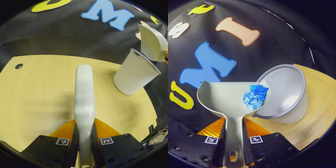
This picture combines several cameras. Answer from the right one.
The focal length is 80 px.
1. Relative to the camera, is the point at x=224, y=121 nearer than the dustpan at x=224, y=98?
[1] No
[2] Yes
[2] Yes
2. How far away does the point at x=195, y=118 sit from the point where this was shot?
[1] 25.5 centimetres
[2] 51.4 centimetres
[2] 51.4 centimetres
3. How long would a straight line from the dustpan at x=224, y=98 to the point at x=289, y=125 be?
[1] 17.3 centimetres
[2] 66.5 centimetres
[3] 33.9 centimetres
[3] 33.9 centimetres
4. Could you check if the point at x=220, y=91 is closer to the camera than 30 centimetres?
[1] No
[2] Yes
[2] Yes
